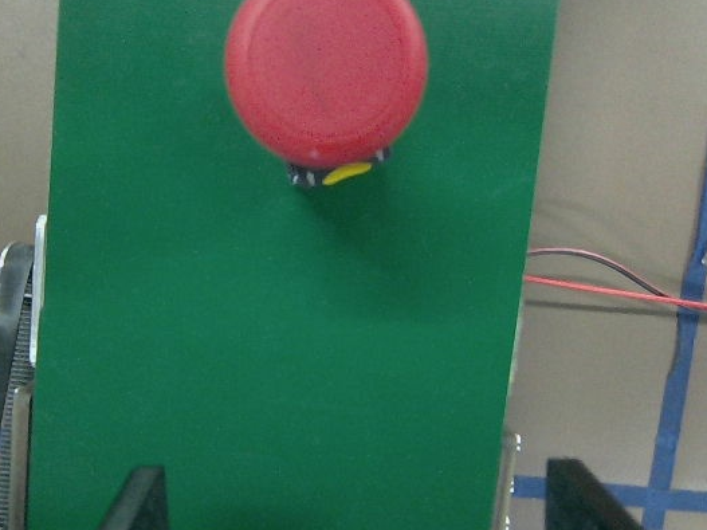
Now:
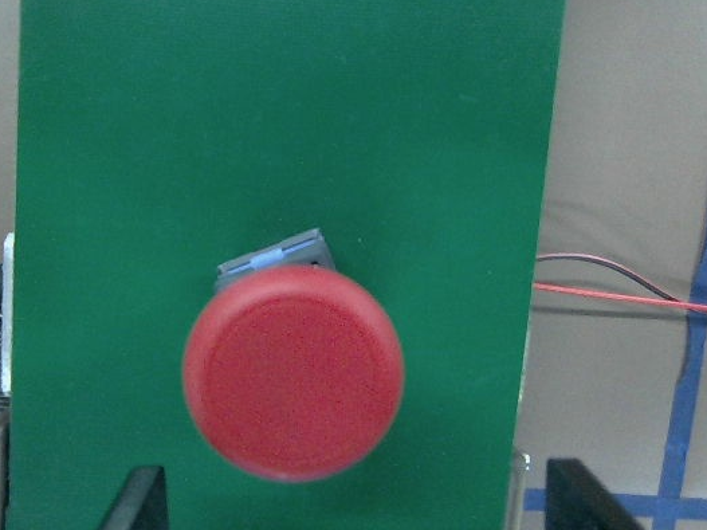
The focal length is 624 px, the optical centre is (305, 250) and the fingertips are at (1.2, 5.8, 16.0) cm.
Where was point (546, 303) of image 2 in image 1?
[541, 296]
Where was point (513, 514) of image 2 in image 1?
[502, 497]
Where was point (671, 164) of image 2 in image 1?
[663, 166]
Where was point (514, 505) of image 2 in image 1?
[503, 486]
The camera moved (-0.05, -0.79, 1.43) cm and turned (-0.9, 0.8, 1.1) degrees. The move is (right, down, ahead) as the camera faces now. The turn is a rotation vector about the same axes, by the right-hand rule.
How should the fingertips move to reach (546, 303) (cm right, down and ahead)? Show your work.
Same point in image 1: (541, 296)
Lens distortion: small
With the camera's turn undone = (541, 296) rotated by (0.9, -0.8, -1.1) degrees = (532, 282)
Parallax in y = 282 - 303 = -21 px
Pixels from centre = 282 - 250 = 32 px
Depth = (focal length * move down - pixels from centre * move ahead) / parallax = (624 * (-0.79) - 32 * 1.43) / (-21) = (-492.96 - 45.76) / (-21) = -538.72 / (-21) = 25.7 cm
Right of the camera = (x - centre x) * depth / focal length = (546 - 305) * 25.7 / 624 = 9.9 cm
Down from the camera = (y - centre y) * depth / focal length = (303 - 250) * 25.7 / 624 = 2.2 cm
Offset = (right, down, depth) - fingertips = (9.9, 2.2, 25.7) - (1.2, 5.8, 16.0) = (8.7, -3.6, 9.7) cm
Is that point where the fingertips would close? no
